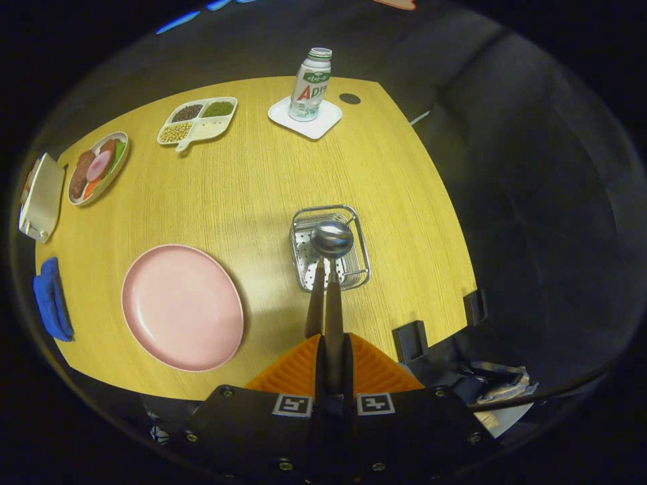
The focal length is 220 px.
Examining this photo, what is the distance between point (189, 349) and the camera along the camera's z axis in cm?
23.9

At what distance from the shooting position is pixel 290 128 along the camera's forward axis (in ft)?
1.233

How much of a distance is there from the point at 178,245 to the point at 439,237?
1.499 feet

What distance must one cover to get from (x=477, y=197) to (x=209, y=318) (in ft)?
2.448

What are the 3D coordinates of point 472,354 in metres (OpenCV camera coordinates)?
(0.961, 0.850, 0.978)

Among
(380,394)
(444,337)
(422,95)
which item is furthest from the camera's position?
(422,95)

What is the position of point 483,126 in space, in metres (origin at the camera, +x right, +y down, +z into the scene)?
(0.453, -0.395, 0.402)

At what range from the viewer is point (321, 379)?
8.3 cm

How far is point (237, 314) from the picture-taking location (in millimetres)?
265

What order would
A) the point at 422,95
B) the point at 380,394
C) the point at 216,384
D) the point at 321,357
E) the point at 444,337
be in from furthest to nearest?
1. the point at 422,95
2. the point at 444,337
3. the point at 216,384
4. the point at 321,357
5. the point at 380,394

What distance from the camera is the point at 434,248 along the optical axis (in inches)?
15.08

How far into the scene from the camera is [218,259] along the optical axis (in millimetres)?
298

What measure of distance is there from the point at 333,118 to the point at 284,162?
0.186 meters

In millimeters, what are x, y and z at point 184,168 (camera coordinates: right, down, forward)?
(-259, -155, 315)

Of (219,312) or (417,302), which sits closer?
(219,312)

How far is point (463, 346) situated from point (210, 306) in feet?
5.231

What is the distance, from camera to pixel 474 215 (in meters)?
0.560

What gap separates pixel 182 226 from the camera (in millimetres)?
294

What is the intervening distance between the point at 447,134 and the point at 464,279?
537mm

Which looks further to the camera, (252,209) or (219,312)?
(252,209)

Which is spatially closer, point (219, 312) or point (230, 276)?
point (219, 312)

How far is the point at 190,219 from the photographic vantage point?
29.9 cm

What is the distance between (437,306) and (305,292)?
0.817ft
